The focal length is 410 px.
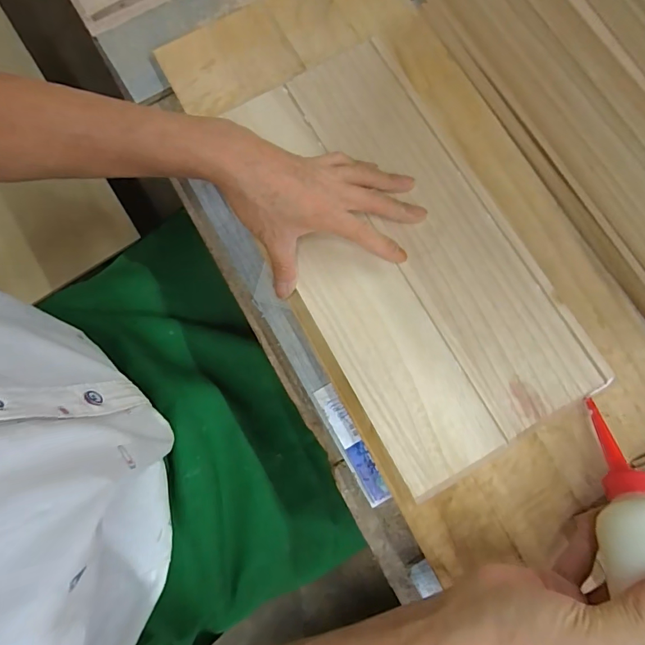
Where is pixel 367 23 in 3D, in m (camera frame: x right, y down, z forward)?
(0.044, -0.294, 0.394)

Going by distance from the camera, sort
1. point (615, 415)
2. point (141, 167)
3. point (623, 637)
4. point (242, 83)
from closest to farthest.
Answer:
point (623, 637), point (141, 167), point (615, 415), point (242, 83)

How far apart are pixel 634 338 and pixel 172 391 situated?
1.357 feet

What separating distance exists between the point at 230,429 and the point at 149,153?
0.258 metres

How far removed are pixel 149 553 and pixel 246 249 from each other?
254 millimetres

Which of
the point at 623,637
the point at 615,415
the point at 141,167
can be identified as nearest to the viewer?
the point at 623,637

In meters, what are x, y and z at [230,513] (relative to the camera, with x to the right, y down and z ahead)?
(-0.084, 0.174, 0.387)

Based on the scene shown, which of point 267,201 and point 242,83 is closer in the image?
point 267,201

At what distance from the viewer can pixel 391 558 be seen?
343mm

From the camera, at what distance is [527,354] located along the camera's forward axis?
1.112ft

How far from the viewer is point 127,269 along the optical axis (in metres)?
0.466

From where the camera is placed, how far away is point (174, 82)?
1.287 ft

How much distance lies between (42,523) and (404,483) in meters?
0.240

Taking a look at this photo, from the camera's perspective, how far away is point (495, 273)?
35.0cm

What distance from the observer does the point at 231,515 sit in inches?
15.22

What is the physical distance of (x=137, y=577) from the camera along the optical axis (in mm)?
313

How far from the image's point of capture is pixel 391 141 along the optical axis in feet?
1.224

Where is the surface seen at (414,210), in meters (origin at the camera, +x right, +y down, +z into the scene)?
(0.080, -0.097, 0.352)

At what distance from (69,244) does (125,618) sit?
0.550 metres

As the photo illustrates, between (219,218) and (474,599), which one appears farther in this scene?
(219,218)

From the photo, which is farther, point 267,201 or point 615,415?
point 615,415

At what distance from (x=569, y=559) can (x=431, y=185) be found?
1.009 feet

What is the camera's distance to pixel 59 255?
65.5 centimetres
